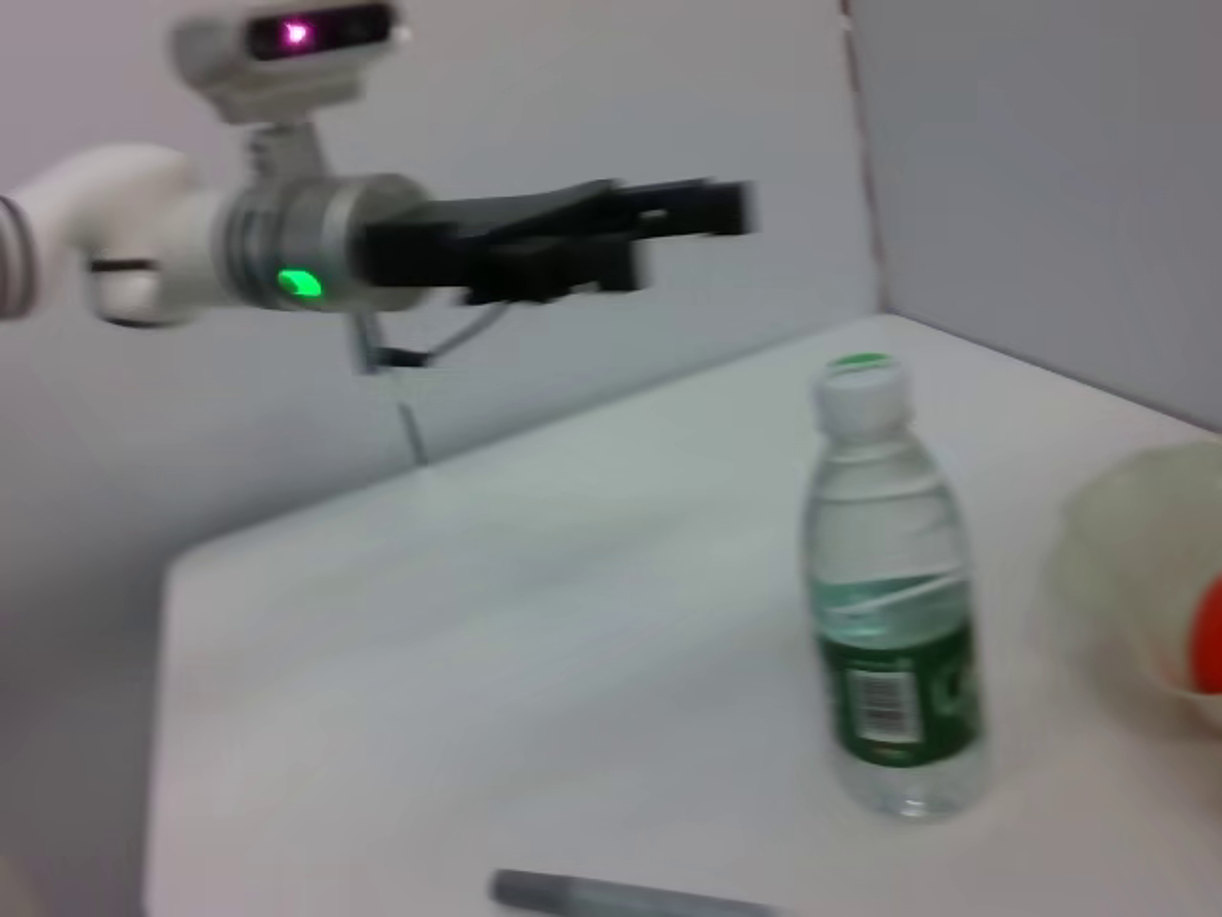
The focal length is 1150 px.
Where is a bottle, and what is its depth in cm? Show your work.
Position in the image: (884, 553)
Endpoints: (857, 356), (923, 818)
Apparent size = √((923 − 857)² + (818 − 356)²) = 467 px
Real size ≈ 17.7 cm
Depth = focal length × real size / apparent size = 1150 × 17.7 / 467 = 43.6 cm
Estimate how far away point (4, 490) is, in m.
0.811
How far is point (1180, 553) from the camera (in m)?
0.523
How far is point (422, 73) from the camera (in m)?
0.811
